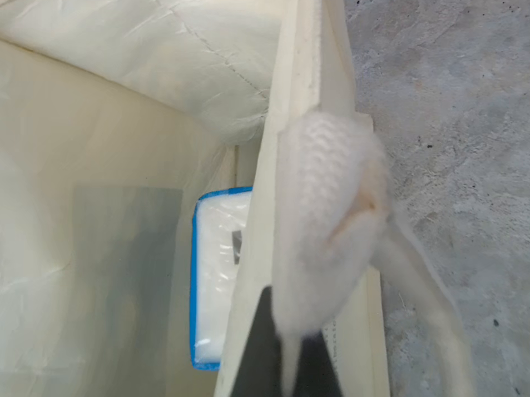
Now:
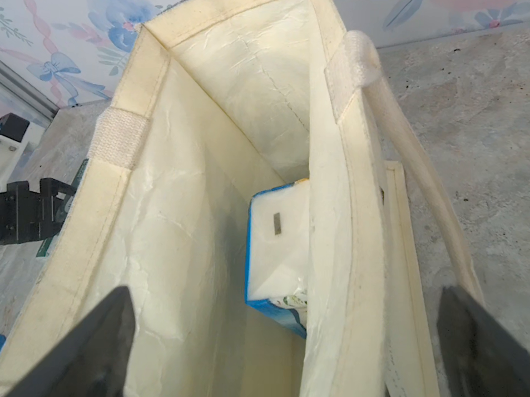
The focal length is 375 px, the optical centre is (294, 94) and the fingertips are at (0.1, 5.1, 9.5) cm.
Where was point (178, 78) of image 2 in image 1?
out of view
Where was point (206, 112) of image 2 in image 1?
[77, 121]
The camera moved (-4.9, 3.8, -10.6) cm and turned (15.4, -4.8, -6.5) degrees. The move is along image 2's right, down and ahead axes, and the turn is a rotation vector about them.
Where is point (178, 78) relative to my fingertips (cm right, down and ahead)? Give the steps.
In image 1: out of view, so can't triangulate
Estimated depth: about 32.8 cm
Right of the camera = (x - centre x) * depth / focal length = (178 - 294) * 32.8 / 375 = -10.1 cm
Down from the camera = (y - centre y) * depth / focal length = (78 - 94) * 32.8 / 375 = -1.4 cm
From the fingertips = (right, down, depth) - fingertips = (-10.1, -1.4, 32.8) - (0.1, 5.1, 9.5) = (-10.2, -6.5, 23.3) cm
Between the fingers? no
